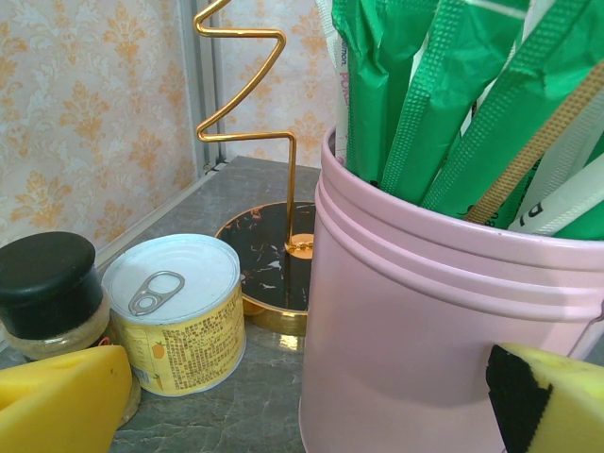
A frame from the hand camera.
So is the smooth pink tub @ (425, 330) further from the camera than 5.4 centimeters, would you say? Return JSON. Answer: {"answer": true}
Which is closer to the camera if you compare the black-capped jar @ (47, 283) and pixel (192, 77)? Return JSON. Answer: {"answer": "black-capped jar @ (47, 283)"}
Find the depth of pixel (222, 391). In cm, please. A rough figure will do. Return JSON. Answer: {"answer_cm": 21}
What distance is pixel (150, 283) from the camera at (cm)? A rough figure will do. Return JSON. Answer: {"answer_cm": 20}
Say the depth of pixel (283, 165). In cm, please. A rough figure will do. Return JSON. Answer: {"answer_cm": 49}
